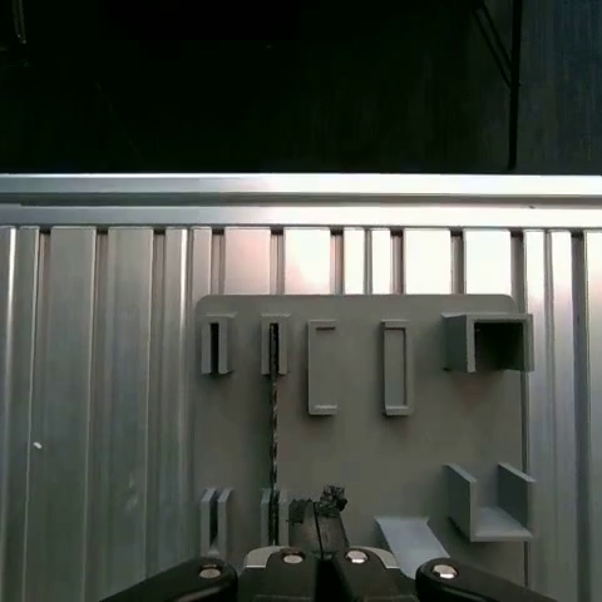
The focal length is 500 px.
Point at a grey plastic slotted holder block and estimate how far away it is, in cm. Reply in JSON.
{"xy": [373, 417], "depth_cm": 31.7}
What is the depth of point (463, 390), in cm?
31.7
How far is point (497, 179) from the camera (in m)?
0.329
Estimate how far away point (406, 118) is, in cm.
117.7
